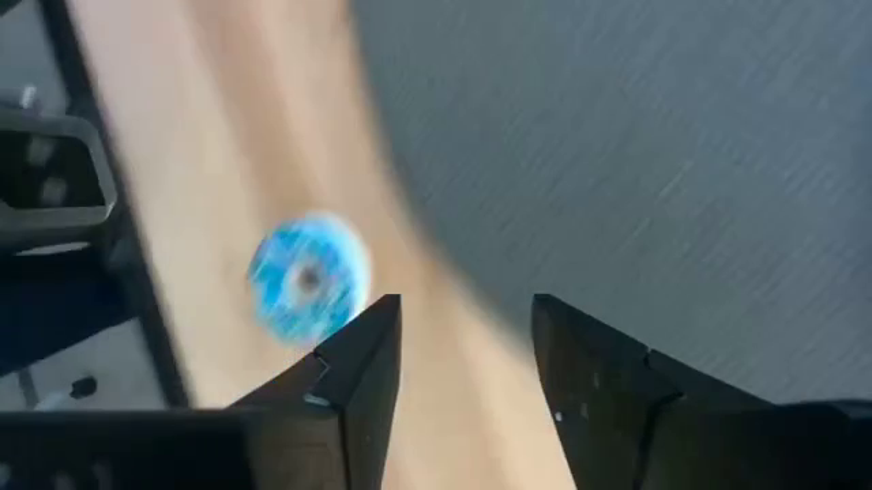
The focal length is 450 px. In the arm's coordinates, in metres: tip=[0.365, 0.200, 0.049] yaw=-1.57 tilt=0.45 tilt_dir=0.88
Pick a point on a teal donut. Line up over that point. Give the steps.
Teal donut: pixel (307, 276)
Where the gripper would land: (517, 285)
Gap right in the image ~ -0.085 m
Gap up in the image ~ -0.001 m
Image right, in the arm's axes = (cos(yaw), sin(yaw)) = (cos(-1.57), sin(-1.57)) = (0.001, -1.000)
Image up, in the arm's axes = (-sin(yaw), cos(yaw)) = (1.000, 0.001)
Move = gap right * image right + gap up * image up = -0.085 * (0.001, -1.000) + (-0.001) * (1.000, 0.001) = (-0.001, 0.085) m
New position = tip + move = (0.365, 0.200) + (-0.001, 0.085) = (0.364, 0.285) m
Length of the move = sqrt((-0.001)**2 + 0.085**2) = 0.085 m
Already lined up (within 0.02 m)? 0.085 >= 0.02, so no
